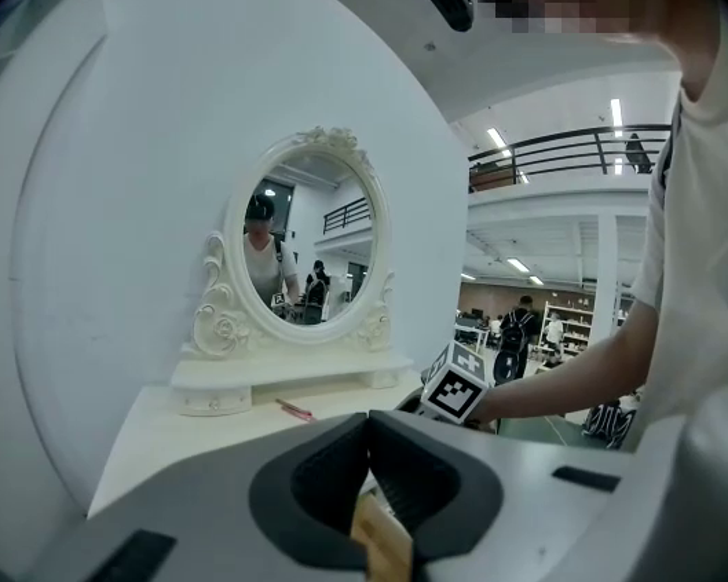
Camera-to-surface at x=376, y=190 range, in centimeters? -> 73 cm
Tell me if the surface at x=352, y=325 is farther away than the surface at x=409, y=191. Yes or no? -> no
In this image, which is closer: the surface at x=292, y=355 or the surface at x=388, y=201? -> the surface at x=292, y=355
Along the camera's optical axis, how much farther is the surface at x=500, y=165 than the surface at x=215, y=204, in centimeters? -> 233 cm
